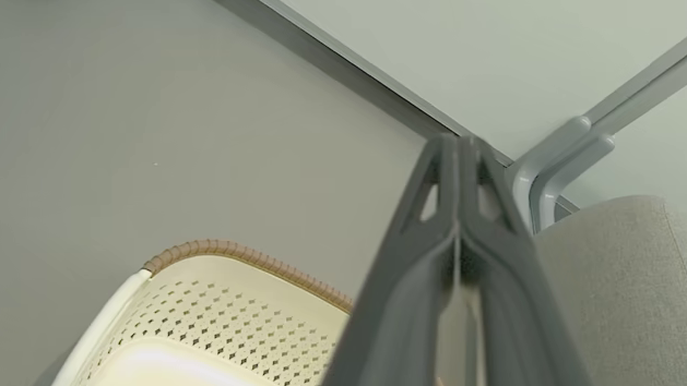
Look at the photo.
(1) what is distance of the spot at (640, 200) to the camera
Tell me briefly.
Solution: Maybe 24.7 in.
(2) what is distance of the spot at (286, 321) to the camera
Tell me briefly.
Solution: Maybe 20.3 in.
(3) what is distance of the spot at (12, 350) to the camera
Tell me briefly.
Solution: Maybe 19.6 in.
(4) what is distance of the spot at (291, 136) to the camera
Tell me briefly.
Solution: Maybe 30.9 in.
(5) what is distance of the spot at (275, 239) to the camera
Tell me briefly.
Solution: Maybe 27.0 in.
